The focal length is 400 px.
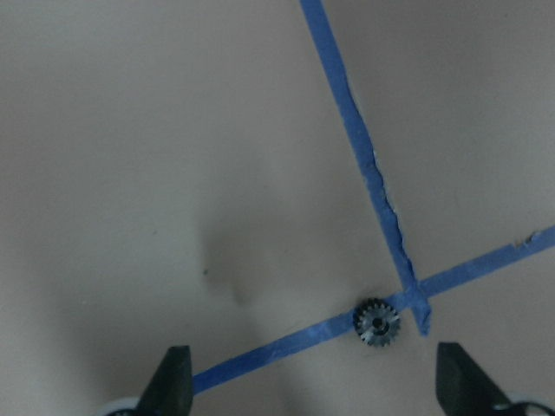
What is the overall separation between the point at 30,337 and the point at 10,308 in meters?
0.017

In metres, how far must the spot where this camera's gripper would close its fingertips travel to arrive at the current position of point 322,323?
0.041

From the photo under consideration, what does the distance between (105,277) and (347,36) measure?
0.537 ft

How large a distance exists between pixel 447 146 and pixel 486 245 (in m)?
0.053

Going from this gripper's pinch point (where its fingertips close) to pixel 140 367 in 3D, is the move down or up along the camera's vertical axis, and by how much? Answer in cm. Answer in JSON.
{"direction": "down", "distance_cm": 2.1}

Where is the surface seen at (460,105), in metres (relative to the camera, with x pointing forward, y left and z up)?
(0.194, -0.087, 0.051)

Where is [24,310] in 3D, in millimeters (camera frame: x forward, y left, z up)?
(195, 124, -49)

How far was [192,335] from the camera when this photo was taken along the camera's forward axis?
0.652ft

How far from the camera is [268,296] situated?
0.651ft

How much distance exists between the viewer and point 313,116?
0.631 ft

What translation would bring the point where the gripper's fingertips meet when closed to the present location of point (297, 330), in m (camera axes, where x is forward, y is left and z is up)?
(0.040, 0.004, -0.003)

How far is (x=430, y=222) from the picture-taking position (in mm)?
198

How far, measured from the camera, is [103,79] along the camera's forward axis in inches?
7.42

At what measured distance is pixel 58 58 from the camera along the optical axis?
187 mm

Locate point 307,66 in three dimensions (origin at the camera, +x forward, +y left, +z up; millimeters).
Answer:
(191, -13, 68)

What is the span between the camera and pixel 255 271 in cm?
19.7

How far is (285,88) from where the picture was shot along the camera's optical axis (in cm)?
19.1

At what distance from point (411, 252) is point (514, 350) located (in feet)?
0.246

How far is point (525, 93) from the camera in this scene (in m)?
0.196

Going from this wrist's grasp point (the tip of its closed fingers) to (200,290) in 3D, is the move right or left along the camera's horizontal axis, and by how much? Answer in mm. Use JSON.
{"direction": "left", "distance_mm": 51}

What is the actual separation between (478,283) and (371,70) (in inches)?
4.64

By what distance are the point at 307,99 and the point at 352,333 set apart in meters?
0.117
